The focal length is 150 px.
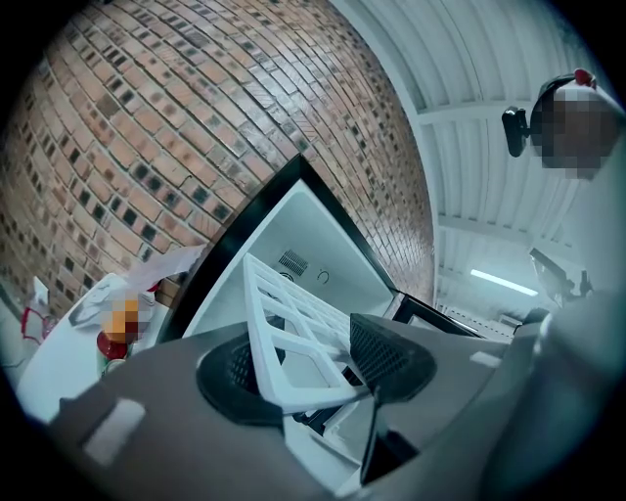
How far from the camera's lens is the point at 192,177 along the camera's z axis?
12.69 inches

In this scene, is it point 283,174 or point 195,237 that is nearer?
point 283,174

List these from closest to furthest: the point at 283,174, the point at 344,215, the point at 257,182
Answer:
the point at 283,174, the point at 344,215, the point at 257,182

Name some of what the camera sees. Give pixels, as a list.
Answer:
- grid [261,338]

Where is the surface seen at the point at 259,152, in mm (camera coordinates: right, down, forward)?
(-176, -304, 407)

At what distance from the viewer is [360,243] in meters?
0.237

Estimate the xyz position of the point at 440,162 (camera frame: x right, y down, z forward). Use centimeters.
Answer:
(145.8, -98.2, 126.5)

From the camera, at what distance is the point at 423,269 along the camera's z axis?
1.763 meters

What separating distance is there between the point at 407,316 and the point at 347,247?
10.02 inches

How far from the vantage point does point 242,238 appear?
140mm

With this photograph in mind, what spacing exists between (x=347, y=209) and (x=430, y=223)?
1.519 meters

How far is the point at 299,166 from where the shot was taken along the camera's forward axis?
154mm

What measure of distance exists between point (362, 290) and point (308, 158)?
0.498 m

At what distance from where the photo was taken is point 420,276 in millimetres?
1763

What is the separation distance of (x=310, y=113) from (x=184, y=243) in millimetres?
628

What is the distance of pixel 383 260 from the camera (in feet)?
3.313

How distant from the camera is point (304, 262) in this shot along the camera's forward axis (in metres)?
0.437

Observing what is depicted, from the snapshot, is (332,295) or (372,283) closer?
(372,283)
